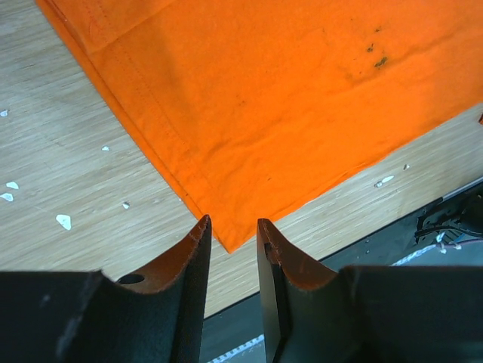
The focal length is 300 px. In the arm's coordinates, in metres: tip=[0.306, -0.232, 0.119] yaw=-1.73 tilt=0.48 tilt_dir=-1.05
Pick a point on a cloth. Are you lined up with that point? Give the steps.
Cloth: at (257, 103)
Where the gripper would land: (186, 138)
Gap right in the image: about 0.059 m
Gap up in the image: about 0.020 m
Image right, in the arm's axes = (cos(yaw), sin(yaw)) = (cos(-1.73), sin(-1.73)) = (-0.159, -0.987)
Image up, in the arm's axes = (-sin(yaw), cos(yaw)) = (0.987, -0.159)
Move = gap right * image right + gap up * image up = 0.059 * (-0.159, -0.987) + 0.020 * (0.987, -0.159) = (0.010, -0.061) m
Target = tip + move = (0.306, -0.232) + (0.010, -0.061) = (0.316, -0.293) m
Distance to move = sqrt(0.010^2 + (-0.061)^2) = 0.062 m
Lined up (within 0.02 m)? 0.062 >= 0.02, so no
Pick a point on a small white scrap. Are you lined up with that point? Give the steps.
Small white scrap: at (64, 219)
Where the gripper would land: (186, 138)
Gap right in the image: about -0.102 m
Gap up in the image: about -0.054 m
Image right, in the arm's axes = (cos(yaw), sin(yaw)) = (cos(-1.73), sin(-1.73)) = (-0.159, -0.987)
Image up, in the arm's axes = (-sin(yaw), cos(yaw)) = (0.987, -0.159)
Move = gap right * image right + gap up * image up = -0.102 * (-0.159, -0.987) + (-0.054) * (0.987, -0.159) = (-0.037, 0.109) m
Target = tip + move = (0.306, -0.232) + (-0.037, 0.109) = (0.269, -0.123) m
Distance to move = sqrt((-0.037)^2 + 0.109^2) = 0.115 m
Lined up (within 0.02 m)? 0.115 >= 0.02, so no
